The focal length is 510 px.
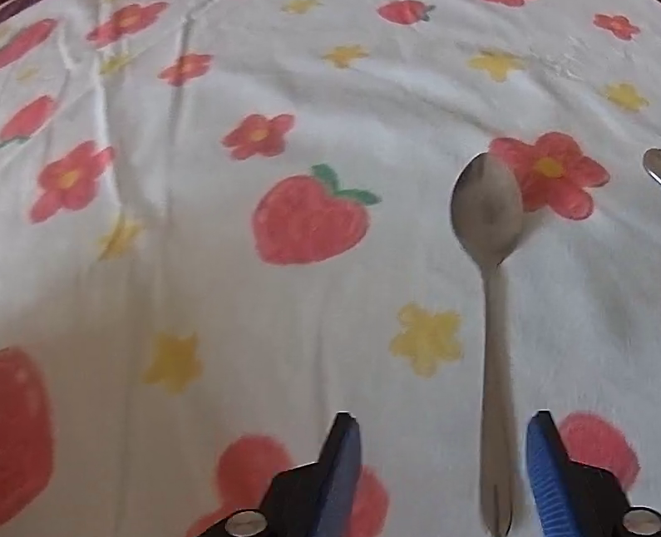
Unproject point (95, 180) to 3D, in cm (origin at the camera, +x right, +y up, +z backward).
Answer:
(-12.6, 4.6, -24.7)

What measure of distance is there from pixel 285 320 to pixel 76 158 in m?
0.172

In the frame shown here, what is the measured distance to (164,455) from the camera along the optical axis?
0.163 metres

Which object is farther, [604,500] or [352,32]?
[352,32]

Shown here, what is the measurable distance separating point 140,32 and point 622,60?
33.3 centimetres

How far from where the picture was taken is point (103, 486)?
159mm

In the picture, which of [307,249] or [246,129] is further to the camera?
[246,129]

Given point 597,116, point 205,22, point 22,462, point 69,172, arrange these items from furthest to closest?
point 205,22
point 69,172
point 597,116
point 22,462

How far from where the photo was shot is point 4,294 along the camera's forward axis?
0.215 m

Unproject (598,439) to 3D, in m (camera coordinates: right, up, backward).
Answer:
(0.085, -0.056, -0.143)

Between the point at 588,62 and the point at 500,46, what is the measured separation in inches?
2.09

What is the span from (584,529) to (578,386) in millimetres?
98

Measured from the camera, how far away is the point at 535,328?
0.169 meters

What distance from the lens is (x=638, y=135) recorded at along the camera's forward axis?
21.8 centimetres

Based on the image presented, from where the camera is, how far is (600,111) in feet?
0.753

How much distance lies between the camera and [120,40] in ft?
1.100

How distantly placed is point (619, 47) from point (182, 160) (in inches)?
10.46

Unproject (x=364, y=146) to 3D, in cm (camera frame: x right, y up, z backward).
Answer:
(1.4, 5.6, -23.0)

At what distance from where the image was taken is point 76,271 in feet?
0.704

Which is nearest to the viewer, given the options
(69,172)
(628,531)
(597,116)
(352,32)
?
(628,531)

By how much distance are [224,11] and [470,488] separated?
0.339 meters

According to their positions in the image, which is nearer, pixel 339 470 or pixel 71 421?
pixel 339 470

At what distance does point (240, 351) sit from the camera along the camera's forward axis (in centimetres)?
18.1
